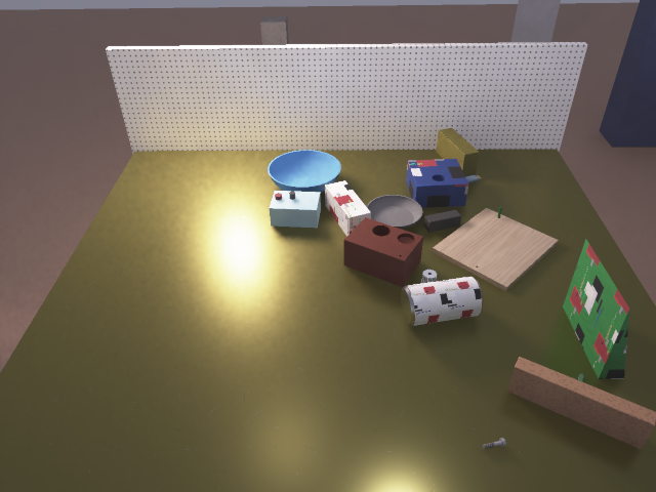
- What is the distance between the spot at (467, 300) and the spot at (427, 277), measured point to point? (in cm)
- approximately 10.7 cm
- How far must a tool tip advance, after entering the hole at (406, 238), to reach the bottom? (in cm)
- approximately 0.8 cm
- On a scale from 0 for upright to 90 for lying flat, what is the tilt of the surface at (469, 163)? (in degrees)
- approximately 0°
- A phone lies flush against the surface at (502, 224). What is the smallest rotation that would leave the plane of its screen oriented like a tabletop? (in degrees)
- approximately 0°
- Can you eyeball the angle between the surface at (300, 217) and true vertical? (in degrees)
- approximately 0°
